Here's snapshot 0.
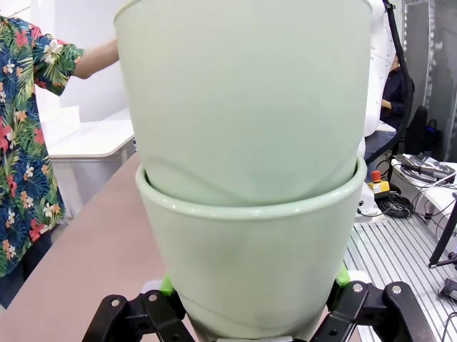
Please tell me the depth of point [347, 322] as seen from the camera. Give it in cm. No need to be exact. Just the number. 7
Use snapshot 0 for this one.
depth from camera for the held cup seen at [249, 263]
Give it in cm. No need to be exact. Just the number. 7
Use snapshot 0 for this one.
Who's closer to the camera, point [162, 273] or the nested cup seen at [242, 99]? nested cup seen at [242, 99]
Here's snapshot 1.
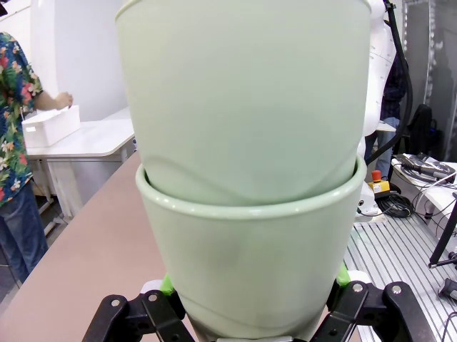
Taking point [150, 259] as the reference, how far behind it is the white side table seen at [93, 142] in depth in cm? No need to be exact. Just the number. 70
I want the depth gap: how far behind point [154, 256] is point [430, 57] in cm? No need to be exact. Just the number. 181
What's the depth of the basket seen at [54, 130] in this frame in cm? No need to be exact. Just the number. 118
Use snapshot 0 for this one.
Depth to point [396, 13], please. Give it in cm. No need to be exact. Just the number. 260
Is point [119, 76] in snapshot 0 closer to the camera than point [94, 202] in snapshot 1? no
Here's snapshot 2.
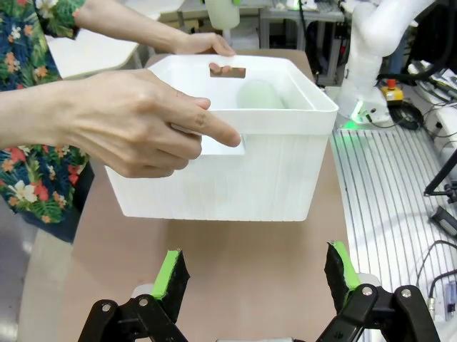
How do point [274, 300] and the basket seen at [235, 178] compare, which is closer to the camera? basket seen at [235, 178]
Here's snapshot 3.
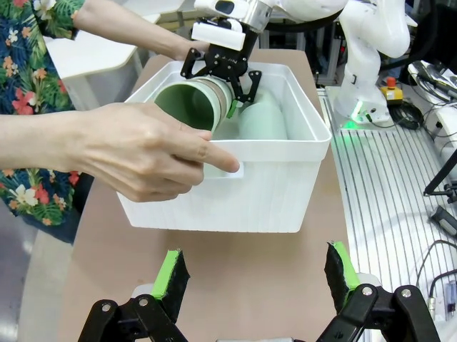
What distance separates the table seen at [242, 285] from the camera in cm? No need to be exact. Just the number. 45
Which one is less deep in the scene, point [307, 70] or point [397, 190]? point [397, 190]
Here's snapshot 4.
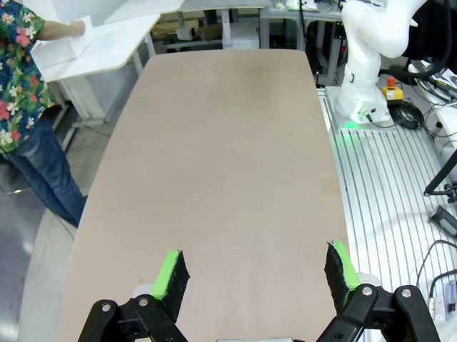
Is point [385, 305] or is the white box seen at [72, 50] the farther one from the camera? white box seen at [72, 50]
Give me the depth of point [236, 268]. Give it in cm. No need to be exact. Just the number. 47
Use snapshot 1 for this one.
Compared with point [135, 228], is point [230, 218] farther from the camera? no
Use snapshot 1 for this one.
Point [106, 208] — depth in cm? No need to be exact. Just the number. 62
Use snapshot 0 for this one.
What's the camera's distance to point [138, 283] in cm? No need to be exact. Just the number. 41
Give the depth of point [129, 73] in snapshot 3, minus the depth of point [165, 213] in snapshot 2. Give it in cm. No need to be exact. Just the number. 201
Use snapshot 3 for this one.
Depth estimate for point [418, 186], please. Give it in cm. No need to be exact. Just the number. 68
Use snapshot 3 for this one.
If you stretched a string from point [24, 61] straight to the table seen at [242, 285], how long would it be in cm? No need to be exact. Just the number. 62
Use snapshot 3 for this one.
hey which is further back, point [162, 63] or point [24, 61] point [162, 63]
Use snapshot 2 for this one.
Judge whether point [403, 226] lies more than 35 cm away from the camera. yes
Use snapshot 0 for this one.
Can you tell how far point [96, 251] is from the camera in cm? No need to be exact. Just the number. 48
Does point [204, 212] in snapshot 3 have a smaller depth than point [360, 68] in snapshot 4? yes
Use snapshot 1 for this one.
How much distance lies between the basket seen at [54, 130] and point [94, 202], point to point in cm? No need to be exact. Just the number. 85
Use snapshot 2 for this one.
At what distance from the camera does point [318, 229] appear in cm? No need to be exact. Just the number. 50
